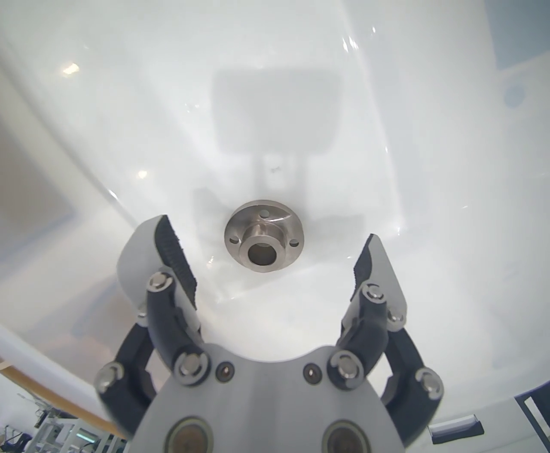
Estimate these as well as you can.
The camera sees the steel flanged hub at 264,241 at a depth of 129 millimeters.
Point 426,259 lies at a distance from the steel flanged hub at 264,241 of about 125 millimeters.
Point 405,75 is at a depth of 98 millimeters.
